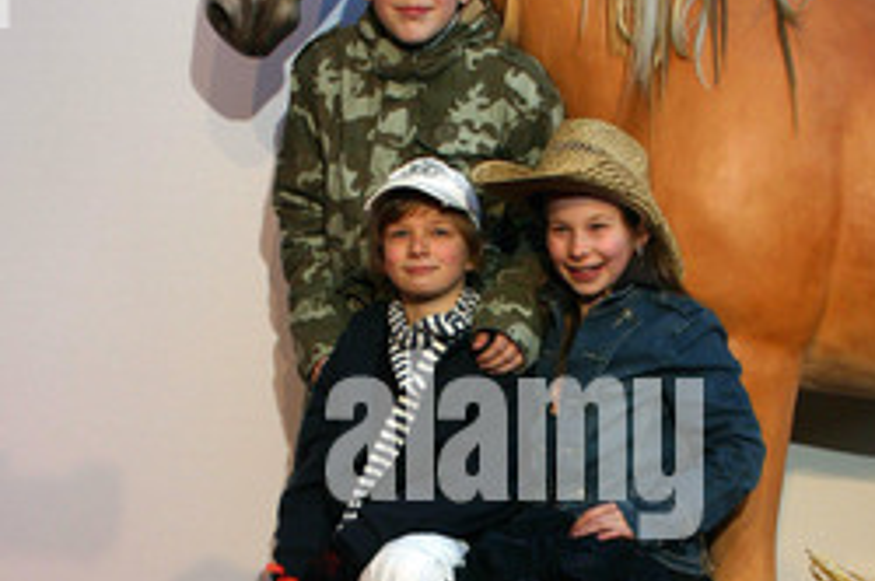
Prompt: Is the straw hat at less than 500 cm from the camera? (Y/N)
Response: Y

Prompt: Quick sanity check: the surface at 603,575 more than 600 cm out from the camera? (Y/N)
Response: N

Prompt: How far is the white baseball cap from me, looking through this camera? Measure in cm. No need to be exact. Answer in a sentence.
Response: The white baseball cap is at a depth of 292 cm.

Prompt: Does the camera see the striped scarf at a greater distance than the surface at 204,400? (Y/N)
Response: N

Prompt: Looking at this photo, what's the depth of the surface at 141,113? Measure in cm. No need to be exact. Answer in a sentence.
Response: The depth of the surface at 141,113 is 392 cm.

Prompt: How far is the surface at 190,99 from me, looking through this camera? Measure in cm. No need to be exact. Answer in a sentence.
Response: Relative to the camera, the surface at 190,99 sits at a depth of 389 cm.

